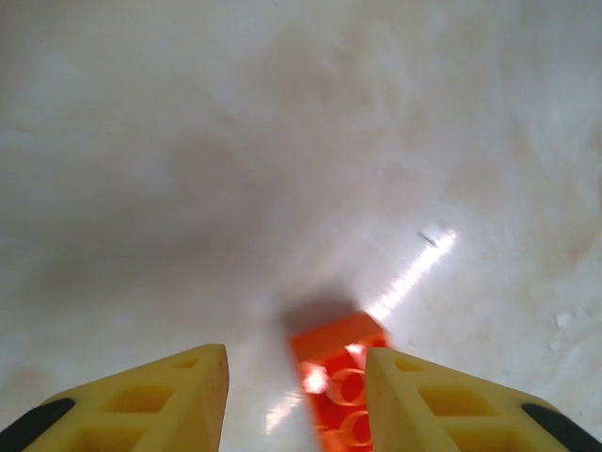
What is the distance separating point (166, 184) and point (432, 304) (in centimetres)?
10.8

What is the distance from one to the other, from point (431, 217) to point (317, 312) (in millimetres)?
56

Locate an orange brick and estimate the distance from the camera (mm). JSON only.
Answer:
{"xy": [339, 395], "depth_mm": 119}

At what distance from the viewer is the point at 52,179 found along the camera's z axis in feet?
0.383

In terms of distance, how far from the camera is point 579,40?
0.138 metres

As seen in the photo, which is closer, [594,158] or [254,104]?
[254,104]

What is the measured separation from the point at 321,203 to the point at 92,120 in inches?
3.12

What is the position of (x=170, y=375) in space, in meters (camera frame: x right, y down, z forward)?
(-0.025, 0.029, 0.073)

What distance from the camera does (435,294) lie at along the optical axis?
144 mm

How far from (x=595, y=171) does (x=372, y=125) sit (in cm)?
9.7

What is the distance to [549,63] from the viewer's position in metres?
0.138

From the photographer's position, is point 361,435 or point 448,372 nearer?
point 448,372

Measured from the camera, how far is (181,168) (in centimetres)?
12.2

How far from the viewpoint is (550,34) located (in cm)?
13.6

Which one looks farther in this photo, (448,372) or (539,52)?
(539,52)

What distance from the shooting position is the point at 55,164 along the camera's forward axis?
0.381ft

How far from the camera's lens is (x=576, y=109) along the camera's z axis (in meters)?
0.142

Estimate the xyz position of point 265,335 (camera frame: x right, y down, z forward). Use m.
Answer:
(-0.011, 0.039, 0.135)
